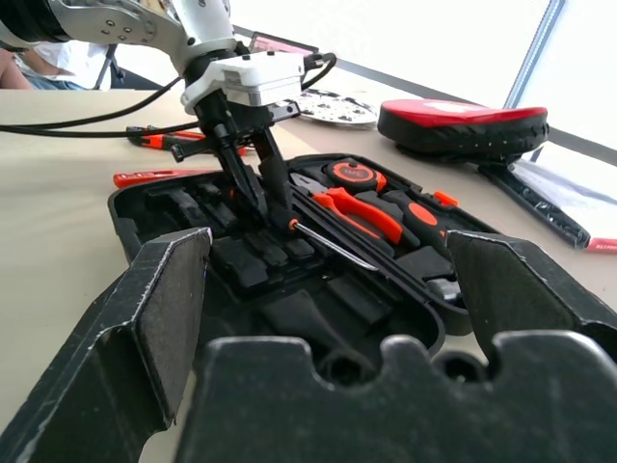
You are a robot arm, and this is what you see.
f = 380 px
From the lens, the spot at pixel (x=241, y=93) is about 24.3cm away.
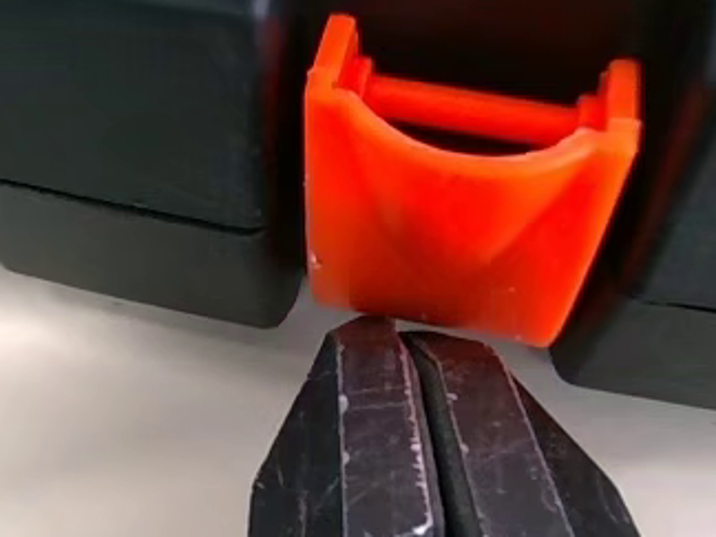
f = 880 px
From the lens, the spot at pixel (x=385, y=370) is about 7.9cm away.
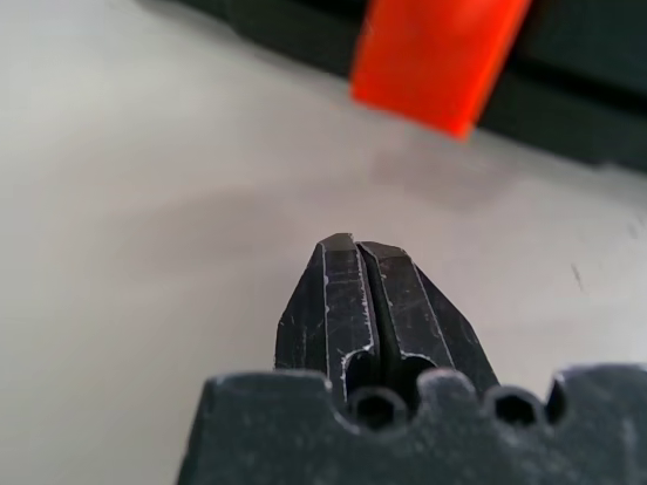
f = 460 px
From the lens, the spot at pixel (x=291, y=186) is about 11.9cm away.
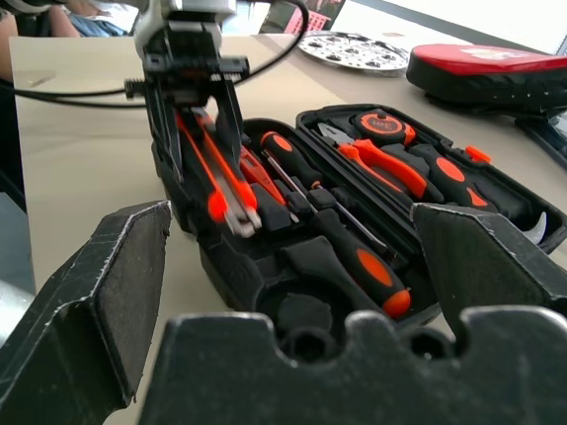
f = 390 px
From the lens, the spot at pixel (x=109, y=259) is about 6.5cm away.
